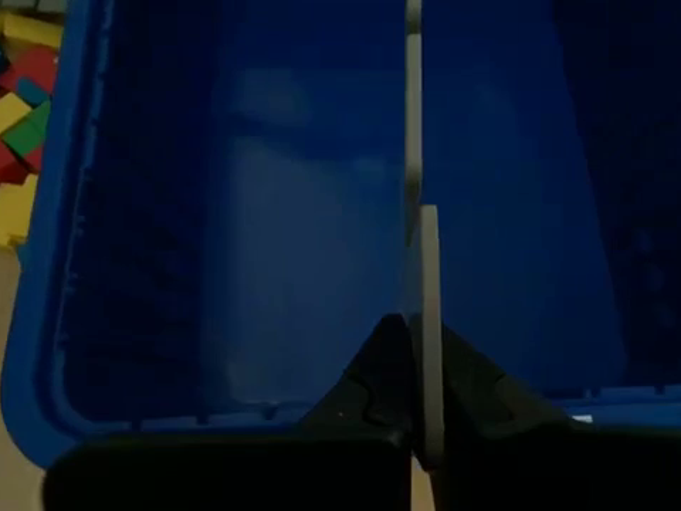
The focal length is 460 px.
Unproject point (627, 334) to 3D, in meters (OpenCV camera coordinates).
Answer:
(0.237, 0.065, 0.364)

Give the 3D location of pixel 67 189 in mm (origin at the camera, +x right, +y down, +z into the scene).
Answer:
(-139, -34, 239)

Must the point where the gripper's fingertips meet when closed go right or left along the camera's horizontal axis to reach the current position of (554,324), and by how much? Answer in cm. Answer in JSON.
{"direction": "right", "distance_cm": 16.6}

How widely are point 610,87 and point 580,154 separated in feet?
0.207

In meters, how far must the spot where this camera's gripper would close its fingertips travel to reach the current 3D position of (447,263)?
0.306

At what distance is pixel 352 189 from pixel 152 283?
0.192m

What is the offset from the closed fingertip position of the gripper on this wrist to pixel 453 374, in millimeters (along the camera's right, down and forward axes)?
(2, 0, -35)

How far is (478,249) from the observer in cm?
40.6

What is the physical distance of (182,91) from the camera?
0.387 metres

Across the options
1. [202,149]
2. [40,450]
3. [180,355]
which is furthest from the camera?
[202,149]

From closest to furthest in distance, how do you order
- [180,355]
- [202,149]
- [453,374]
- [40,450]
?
[453,374] < [40,450] < [180,355] < [202,149]

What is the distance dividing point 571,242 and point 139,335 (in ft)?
1.165

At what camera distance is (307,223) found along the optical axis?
413mm

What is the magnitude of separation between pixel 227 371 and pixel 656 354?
0.333m

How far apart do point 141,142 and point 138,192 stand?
0.118 ft

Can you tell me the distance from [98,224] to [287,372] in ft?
0.609

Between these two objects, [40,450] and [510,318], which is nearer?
[40,450]

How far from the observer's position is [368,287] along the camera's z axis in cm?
39.4

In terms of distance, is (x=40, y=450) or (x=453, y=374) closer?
(x=453, y=374)

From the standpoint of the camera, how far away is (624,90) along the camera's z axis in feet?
1.222

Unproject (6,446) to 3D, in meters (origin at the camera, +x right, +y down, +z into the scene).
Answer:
(-0.272, 0.155, 0.383)

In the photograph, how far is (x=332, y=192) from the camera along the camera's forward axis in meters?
0.422

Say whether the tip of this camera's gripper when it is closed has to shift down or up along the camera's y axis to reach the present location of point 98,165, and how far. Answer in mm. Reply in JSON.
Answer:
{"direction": "up", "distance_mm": 69}

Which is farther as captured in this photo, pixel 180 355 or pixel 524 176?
pixel 524 176

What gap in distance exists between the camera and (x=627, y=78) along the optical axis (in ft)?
1.210

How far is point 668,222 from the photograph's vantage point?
12.79 inches

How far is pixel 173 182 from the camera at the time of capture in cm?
35.7
